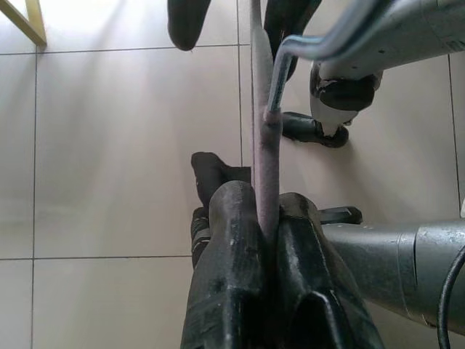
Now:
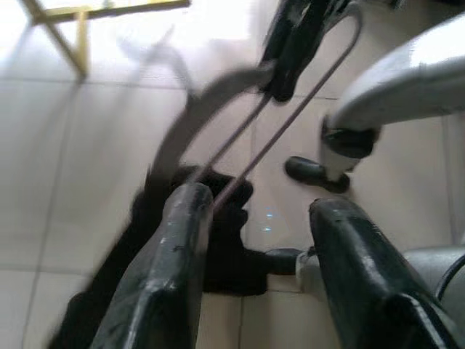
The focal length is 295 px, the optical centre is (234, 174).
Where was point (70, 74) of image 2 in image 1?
[28, 44]
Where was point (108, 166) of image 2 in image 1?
[87, 143]
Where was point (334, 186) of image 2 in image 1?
[331, 141]
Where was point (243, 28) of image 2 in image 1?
out of view
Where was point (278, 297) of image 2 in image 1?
hidden
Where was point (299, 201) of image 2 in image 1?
[295, 160]
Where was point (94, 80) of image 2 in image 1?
[55, 48]
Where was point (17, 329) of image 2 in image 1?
[22, 315]
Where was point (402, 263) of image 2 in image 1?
on the gripper
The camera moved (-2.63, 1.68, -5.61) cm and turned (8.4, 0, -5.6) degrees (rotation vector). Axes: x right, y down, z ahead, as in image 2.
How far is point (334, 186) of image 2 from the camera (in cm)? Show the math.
Same point in image 1: (331, 141)
Lens distortion: small
With the camera's turn undone = (331, 141) rotated by (-8.4, 0, 5.6) degrees = (331, 194)
Disparity in y = 194 − 186 = 8 px, too small to triangulate
Depth by eye ≈ 80.1 cm
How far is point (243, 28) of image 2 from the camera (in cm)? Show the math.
Same point in image 1: out of view, so can't triangulate
Depth by eye ≈ 88.9 cm
